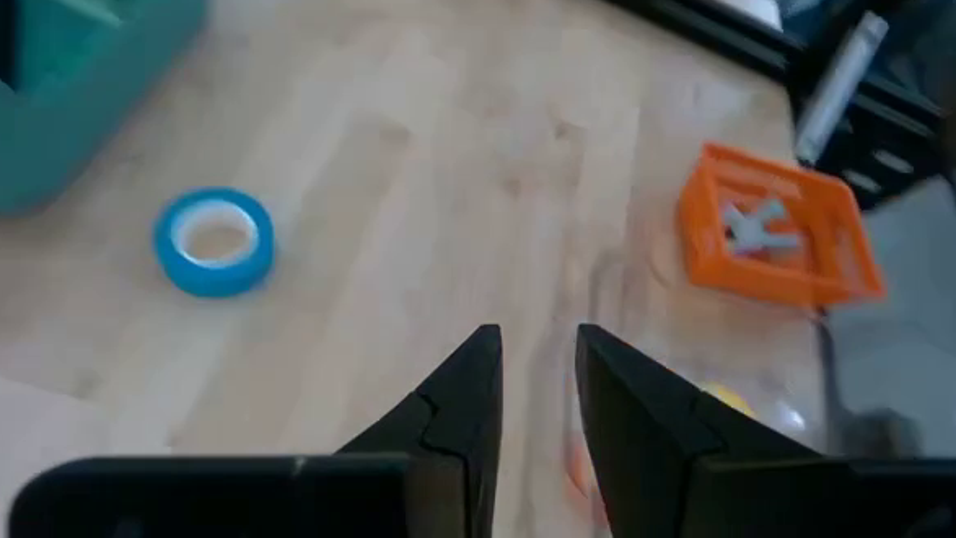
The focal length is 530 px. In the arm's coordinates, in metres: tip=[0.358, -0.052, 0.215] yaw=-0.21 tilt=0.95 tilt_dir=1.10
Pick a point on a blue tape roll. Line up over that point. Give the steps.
Blue tape roll: at (220, 276)
Going straight down, the gripper lands at: (370, 488)
Error right in the image ≈ -0.098 m
Error up in the image ≈ 0.101 m
Image right, in the arm's axes = (cos(yaw), sin(yaw)) = (cos(-0.21), sin(-0.21)) = (0.978, -0.208)
Image up, in the arm's axes = (-sin(yaw), cos(yaw)) = (0.208, 0.978)
Move = error right × image right + error up × image up = -0.098 × (0.978, -0.208) + 0.101 × (0.208, 0.978) = (-0.075, 0.119) m
New position = tip + move = (0.358, -0.052) + (-0.075, 0.119) = (0.283, 0.067) m
Length of the move = √((-0.075)² + 0.119²) = 0.141 m
Lined up before the move (within 0.02 m)? 0.141 ≥ 0.02, so no
